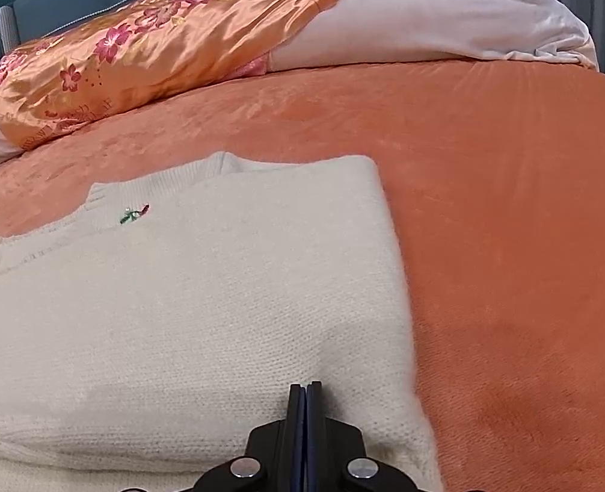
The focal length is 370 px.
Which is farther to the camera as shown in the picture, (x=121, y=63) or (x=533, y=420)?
(x=121, y=63)

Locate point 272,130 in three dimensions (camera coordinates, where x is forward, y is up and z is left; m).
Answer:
(0.334, 0.108, 0.028)

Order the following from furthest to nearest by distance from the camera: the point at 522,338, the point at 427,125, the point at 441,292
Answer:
1. the point at 427,125
2. the point at 441,292
3. the point at 522,338

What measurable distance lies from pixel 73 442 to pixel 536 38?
0.996 m

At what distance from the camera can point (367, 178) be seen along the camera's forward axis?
7.45 inches

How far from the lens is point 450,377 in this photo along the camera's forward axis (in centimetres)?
11.4

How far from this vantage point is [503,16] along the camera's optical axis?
594mm

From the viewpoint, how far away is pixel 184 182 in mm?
241

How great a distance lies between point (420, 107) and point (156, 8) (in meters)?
0.556

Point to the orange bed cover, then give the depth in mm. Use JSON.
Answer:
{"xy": [580, 270], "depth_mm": 144}

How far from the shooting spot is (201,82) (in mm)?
606

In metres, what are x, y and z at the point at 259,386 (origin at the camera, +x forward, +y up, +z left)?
(0.110, -0.044, 0.014)

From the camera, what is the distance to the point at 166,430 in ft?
0.327

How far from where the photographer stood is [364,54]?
583 mm

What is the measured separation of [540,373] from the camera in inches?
4.21

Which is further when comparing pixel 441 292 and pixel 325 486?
pixel 441 292

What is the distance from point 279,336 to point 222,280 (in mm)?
38

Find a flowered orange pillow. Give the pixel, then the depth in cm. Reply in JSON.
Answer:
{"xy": [153, 59], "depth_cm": 56.7}

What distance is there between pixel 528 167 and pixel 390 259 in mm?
168
